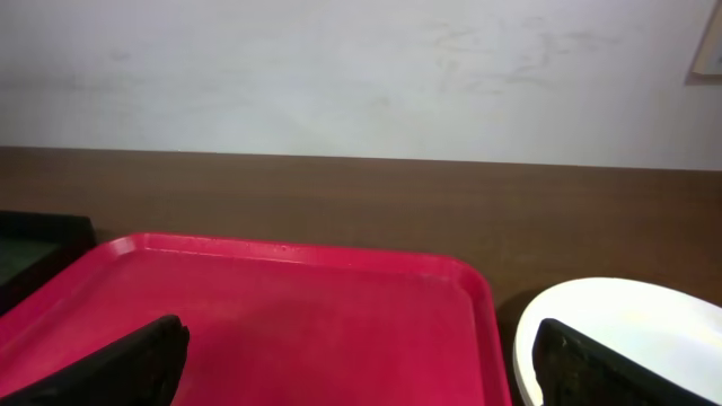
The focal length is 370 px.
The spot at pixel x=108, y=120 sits 27.2 inches from the camera.
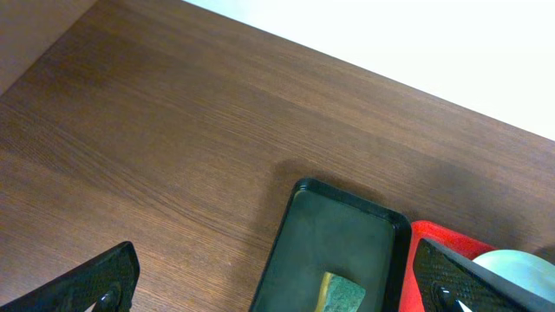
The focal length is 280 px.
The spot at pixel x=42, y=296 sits 2.4 inches from the camera.
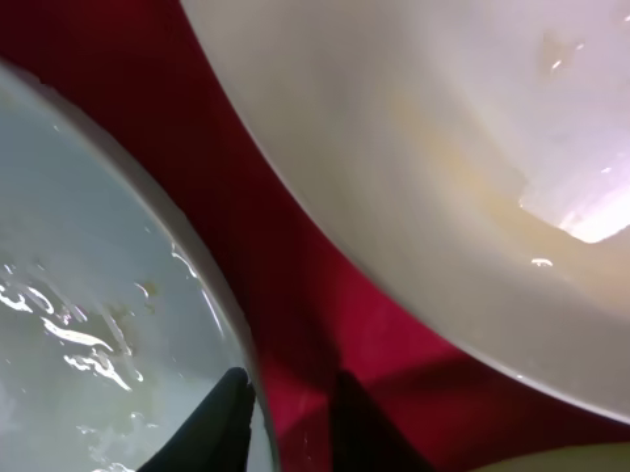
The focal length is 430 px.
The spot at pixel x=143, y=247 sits 3.5 inches from the camera.
